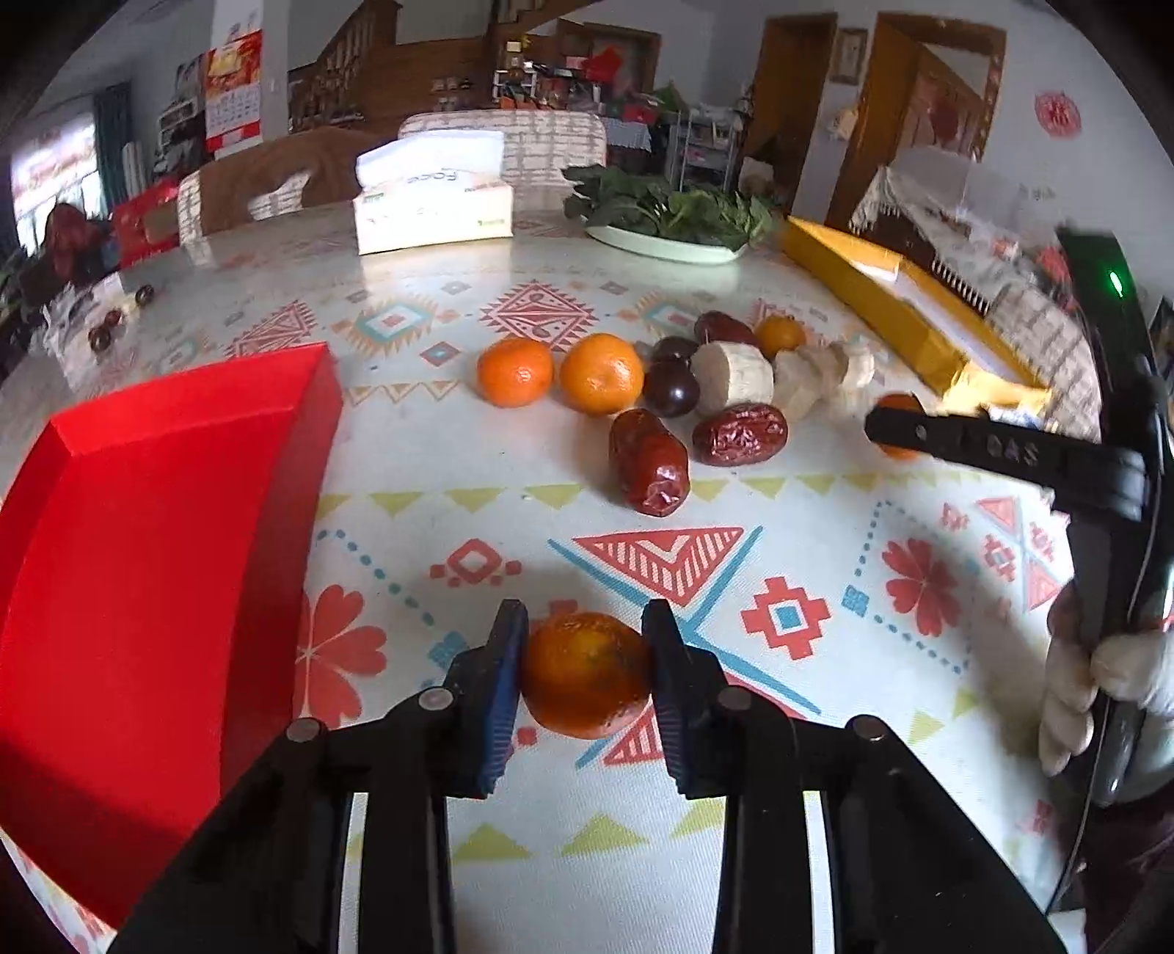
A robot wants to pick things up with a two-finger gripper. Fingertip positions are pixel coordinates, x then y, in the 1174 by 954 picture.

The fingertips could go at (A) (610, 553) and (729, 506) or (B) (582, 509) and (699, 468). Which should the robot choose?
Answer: B

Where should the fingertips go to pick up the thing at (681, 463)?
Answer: [[570, 435], [726, 511]]

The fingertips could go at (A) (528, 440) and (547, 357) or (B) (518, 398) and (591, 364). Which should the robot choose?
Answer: A

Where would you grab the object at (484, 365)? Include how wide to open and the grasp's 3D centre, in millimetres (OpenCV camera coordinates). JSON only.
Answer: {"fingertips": [[456, 408], [566, 373]], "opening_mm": 57, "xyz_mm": [-33, -48, 200]}

